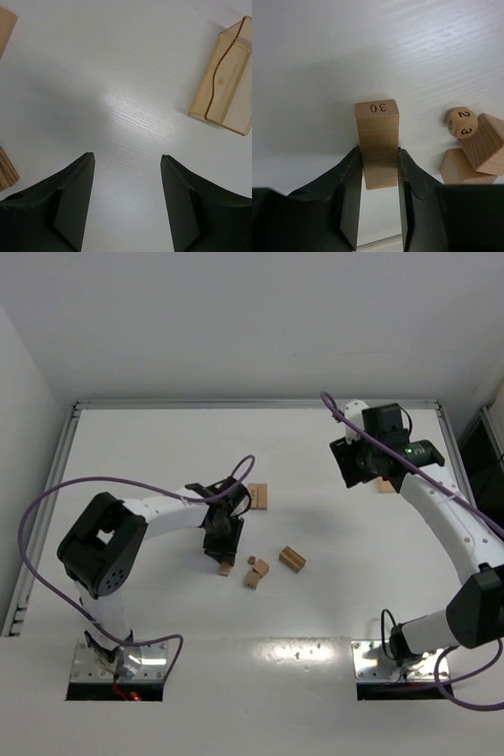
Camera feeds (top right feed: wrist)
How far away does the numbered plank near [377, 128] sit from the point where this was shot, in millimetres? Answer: 119 millimeters
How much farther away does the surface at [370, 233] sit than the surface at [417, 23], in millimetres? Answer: 160 millimeters
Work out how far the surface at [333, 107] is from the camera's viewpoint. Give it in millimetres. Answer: 122 millimeters
